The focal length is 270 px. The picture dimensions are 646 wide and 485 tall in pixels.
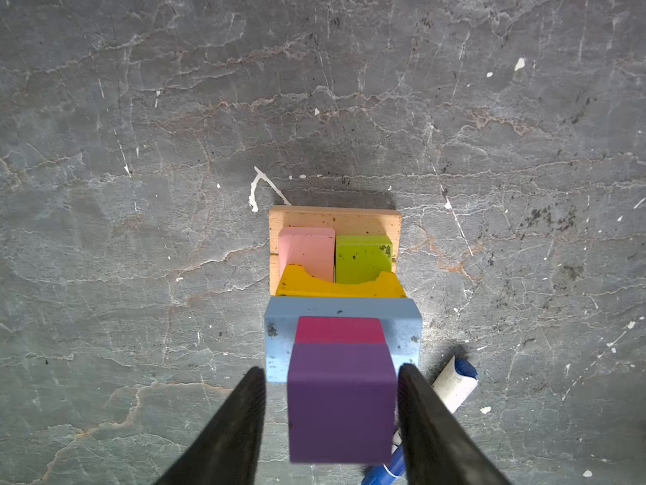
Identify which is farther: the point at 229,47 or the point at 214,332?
the point at 214,332

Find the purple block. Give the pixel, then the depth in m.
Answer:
(340, 399), 0.076 m

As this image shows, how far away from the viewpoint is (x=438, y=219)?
0.17 meters

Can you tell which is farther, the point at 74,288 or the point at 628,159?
the point at 74,288

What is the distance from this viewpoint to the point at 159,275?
18.2 centimetres

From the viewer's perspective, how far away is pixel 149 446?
0.743ft

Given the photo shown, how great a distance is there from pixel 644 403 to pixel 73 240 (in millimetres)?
417

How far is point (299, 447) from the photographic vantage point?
0.264 feet

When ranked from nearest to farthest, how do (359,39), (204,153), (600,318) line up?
(359,39), (204,153), (600,318)

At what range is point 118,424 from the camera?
0.22 meters

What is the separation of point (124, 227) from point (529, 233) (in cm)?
25.3

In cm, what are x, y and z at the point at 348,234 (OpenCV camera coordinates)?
(1.5, -0.5, 15.3)

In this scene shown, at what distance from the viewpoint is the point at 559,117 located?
0.15 metres

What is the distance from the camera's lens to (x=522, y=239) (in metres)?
0.17

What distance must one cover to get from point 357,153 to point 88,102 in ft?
0.50

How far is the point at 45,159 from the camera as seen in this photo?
0.16m

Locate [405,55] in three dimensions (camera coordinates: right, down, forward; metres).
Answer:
(0.044, -0.094, 0.140)

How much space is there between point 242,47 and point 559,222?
0.21m
